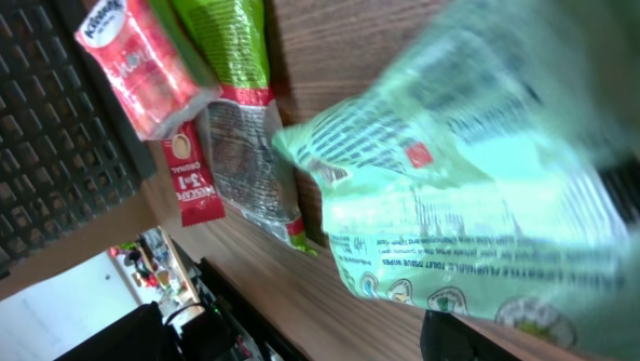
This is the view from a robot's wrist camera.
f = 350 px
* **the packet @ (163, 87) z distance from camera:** 18 cm.
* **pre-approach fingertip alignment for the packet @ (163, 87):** 7 cm to the left; 5 cm up.
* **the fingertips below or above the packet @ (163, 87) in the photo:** Below.
